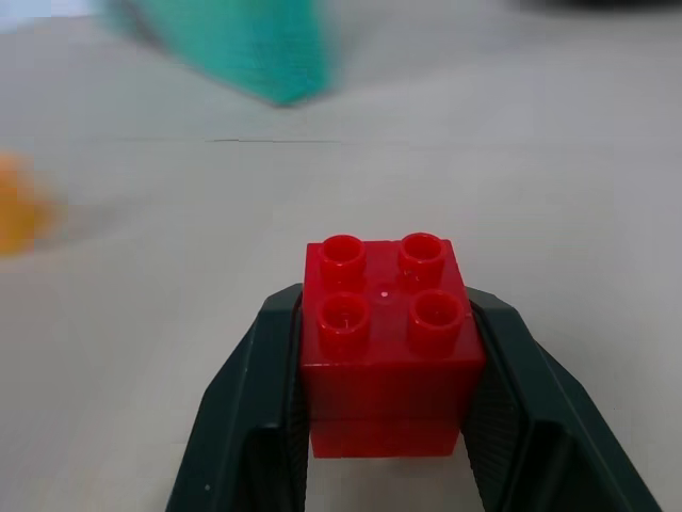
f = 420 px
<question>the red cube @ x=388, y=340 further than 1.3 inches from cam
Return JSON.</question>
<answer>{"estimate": true}</answer>
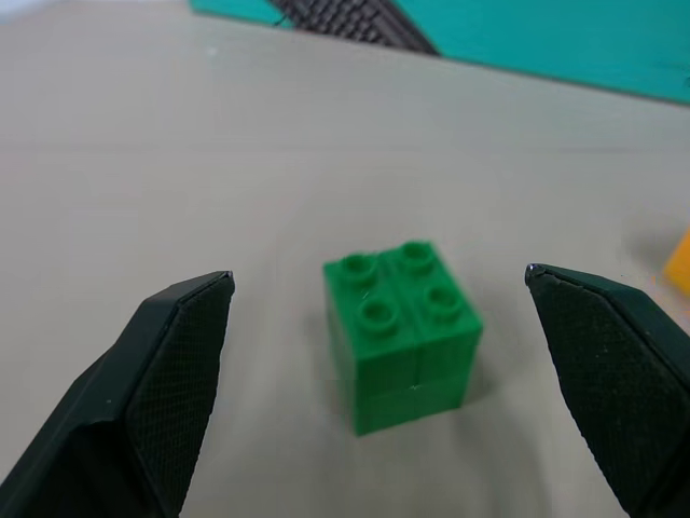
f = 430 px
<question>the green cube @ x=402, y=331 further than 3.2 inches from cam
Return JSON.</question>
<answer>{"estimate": true}</answer>
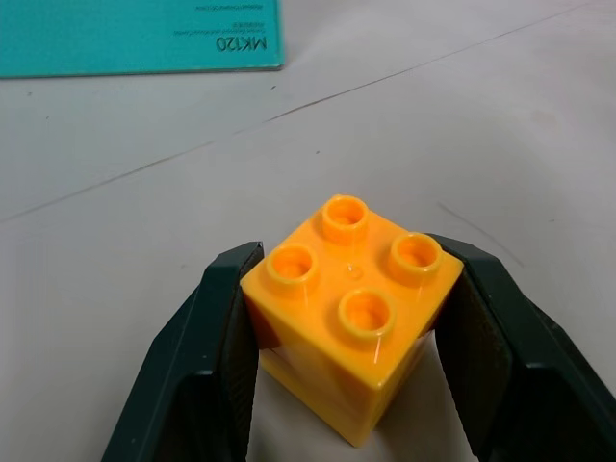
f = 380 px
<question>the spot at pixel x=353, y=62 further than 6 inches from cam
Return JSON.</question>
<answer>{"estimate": true}</answer>
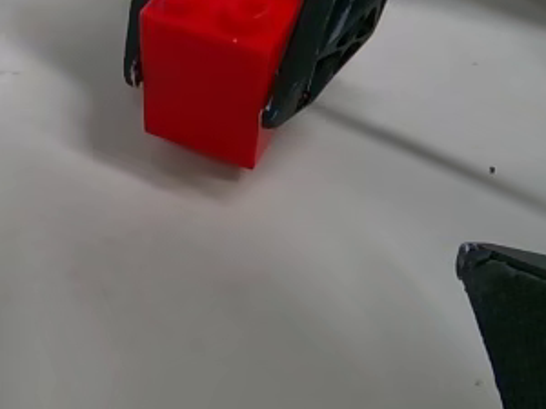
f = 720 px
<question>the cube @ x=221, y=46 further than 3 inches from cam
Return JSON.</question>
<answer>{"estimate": true}</answer>
